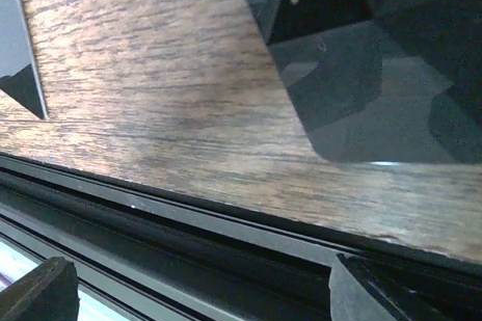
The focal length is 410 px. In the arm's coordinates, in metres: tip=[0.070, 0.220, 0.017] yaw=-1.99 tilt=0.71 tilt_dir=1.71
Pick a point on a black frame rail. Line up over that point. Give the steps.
Black frame rail: at (179, 239)
Spot straight below the gripper: (261, 206)
Error right in the picture: about -0.029 m
Error up in the picture: about -0.041 m
Picture right, in the arm's axes = (cos(yaw), sin(yaw)) = (cos(-1.99), sin(-1.99)) = (-0.407, -0.913)
Picture up, in the arm's axes = (-sin(yaw), cos(yaw)) = (0.913, -0.407)
Move = error right * picture right + error up * picture up = -0.029 * (-0.407, -0.913) + (-0.041) * (0.913, -0.407) = (-0.026, 0.043) m
Target = tip + move = (0.070, 0.220) + (-0.026, 0.043) = (0.044, 0.263) m
Length of the move = sqrt((-0.026)^2 + 0.043^2) = 0.050 m
Lined up to begin with (within 0.02 m)? 0.050 >= 0.02, so no
